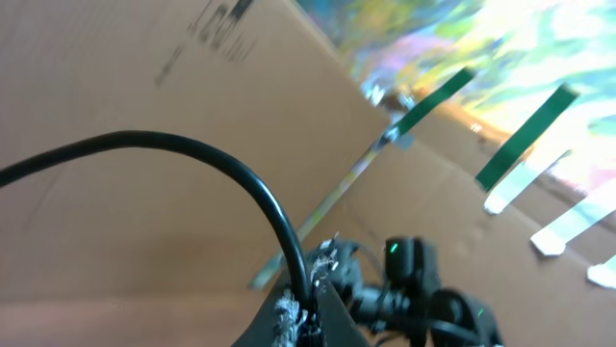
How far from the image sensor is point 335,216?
105.7 cm

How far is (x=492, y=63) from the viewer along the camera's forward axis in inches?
36.30

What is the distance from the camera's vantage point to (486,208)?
2.662ft

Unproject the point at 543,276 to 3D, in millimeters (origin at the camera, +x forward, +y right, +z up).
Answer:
(700, 529, -230)

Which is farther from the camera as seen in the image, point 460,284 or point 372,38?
point 372,38

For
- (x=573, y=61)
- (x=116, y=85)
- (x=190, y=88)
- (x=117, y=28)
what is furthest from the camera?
(x=573, y=61)

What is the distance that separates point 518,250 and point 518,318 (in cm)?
15.3

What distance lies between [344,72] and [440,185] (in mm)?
435

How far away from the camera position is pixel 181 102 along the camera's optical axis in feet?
1.77

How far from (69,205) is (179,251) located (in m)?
0.28

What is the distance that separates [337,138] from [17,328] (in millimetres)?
769

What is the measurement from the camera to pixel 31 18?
37.4 centimetres

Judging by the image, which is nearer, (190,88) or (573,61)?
(190,88)

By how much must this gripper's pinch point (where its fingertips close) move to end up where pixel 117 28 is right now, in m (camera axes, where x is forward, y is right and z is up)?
(0.331, -0.263, 0.235)

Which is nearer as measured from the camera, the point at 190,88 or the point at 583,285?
the point at 190,88

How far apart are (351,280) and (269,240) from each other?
630 mm

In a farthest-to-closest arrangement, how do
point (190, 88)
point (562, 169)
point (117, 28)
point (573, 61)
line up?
point (573, 61), point (562, 169), point (190, 88), point (117, 28)

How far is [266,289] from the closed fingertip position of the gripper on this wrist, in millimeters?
1122

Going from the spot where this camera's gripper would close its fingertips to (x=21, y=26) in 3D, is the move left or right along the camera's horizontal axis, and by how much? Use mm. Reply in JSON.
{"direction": "left", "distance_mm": 345}

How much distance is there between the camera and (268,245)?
989 millimetres

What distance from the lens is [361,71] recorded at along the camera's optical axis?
119.5cm

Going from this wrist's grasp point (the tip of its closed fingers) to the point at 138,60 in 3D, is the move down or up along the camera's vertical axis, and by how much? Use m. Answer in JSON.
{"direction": "up", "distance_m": 0.204}

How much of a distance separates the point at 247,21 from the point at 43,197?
441 millimetres

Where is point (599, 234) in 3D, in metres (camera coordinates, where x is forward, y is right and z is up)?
(0.669, 0.627, -0.130)

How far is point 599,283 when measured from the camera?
0.65 meters

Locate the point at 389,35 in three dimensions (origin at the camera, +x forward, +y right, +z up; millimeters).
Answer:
(1181, 303, 528)

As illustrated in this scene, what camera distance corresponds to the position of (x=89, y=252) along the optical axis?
61.8 centimetres
